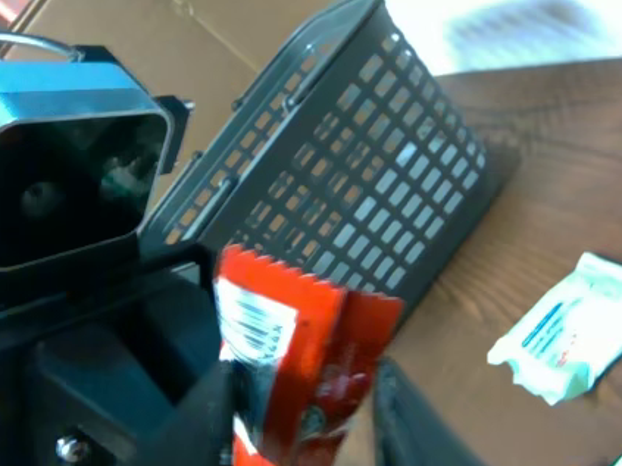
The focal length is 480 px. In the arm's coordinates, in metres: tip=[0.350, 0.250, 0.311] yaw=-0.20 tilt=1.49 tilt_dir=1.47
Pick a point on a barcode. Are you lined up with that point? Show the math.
Barcode: at (258, 319)
Spot straight below the gripper: below the picture
Error right in the picture: about 0.009 m
Error up in the picture: about 0.004 m
Picture right, in the arm's axes = (cos(yaw), sin(yaw)) = (cos(-0.20), sin(-0.20)) = (0.980, -0.199)
Picture up, in the arm's axes = (-sin(yaw), cos(yaw)) = (0.199, 0.980)
Move = error right * picture right + error up * picture up = 0.009 * (0.980, -0.199) + 0.004 * (0.199, 0.980) = (0.010, 0.002) m
Goal = tip + move = (0.350, 0.250) + (0.010, 0.002) = (0.360, 0.252) m
Distance to move = sqrt(0.010^2 + 0.002^2) = 0.010 m
Lined up (within 0.02 m)? 0.010 < 0.02, so yes
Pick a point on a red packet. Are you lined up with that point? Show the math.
Red packet: at (306, 330)
Spot straight below the gripper: below the picture
Error right in the picture: about 0.017 m
Error up in the picture: about -0.002 m
Picture right, in the arm's axes = (cos(yaw), sin(yaw)) = (cos(-0.20), sin(-0.20)) = (0.980, -0.199)
Picture up, in the arm's axes = (-sin(yaw), cos(yaw)) = (0.199, 0.980)
Move = error right * picture right + error up * picture up = 0.017 * (0.980, -0.199) + (-0.002) * (0.199, 0.980) = (0.016, -0.005) m
Goal = tip + move = (0.350, 0.250) + (0.016, -0.005) = (0.366, 0.245) m
Distance to move = sqrt(0.016^2 + (-0.005)^2) = 0.017 m
Lined up (within 0.02 m)? 0.017 < 0.02, so yes
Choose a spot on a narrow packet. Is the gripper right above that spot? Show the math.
Narrow packet: at (593, 313)
Spot straight below the gripper: below the picture
Error right in the picture: about 0.022 m
Error up in the picture: about 0.216 m
Picture right, in the arm's axes = (cos(yaw), sin(yaw)) = (cos(-0.20), sin(-0.20)) = (0.980, -0.199)
Picture up, in the arm's axes = (-sin(yaw), cos(yaw)) = (0.199, 0.980)
Move = error right * picture right + error up * picture up = 0.022 * (0.980, -0.199) + 0.216 * (0.199, 0.980) = (0.065, 0.207) m
Goal = tip + move = (0.350, 0.250) + (0.065, 0.207) = (0.415, 0.457) m
Distance to move = sqrt(0.065^2 + 0.207^2) = 0.217 m
Lined up (within 0.02 m)? 0.217 >= 0.02, so no
